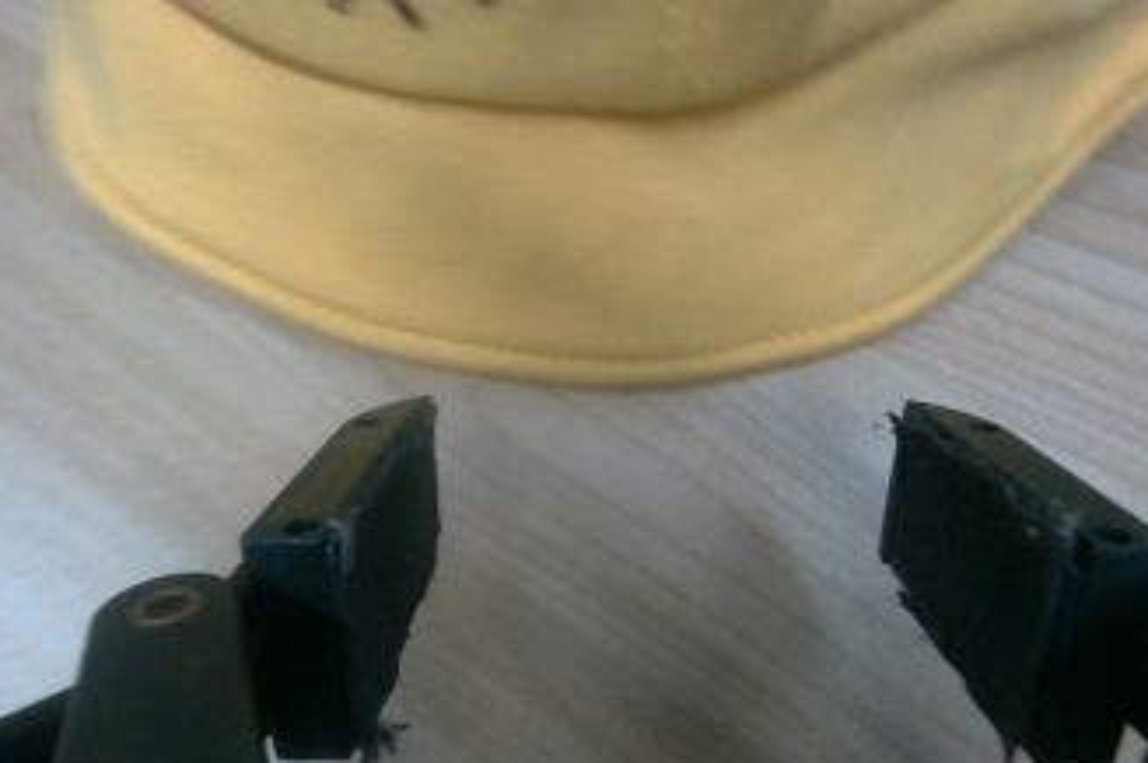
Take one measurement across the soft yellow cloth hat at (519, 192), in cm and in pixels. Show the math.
Actual size: about 17.0 cm
Opposite edges: (89, 192), (1051, 192)
Size in the image = 1051 - 89 = 962 px
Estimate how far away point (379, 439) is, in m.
0.08
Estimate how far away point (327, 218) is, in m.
0.12
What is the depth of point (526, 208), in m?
0.11
